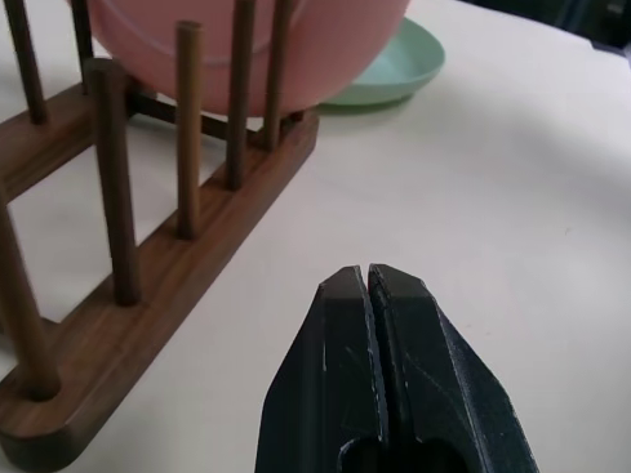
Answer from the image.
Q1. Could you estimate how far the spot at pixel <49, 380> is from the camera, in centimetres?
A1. 13.3 cm

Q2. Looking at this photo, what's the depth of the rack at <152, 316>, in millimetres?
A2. 166 mm

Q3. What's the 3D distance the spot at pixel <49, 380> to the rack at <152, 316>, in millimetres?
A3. 39 mm

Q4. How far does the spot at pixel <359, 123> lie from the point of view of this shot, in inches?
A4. 12.9 in

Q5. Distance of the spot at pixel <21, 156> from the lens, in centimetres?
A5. 21.9 cm

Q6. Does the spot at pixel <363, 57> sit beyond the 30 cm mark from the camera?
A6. nope

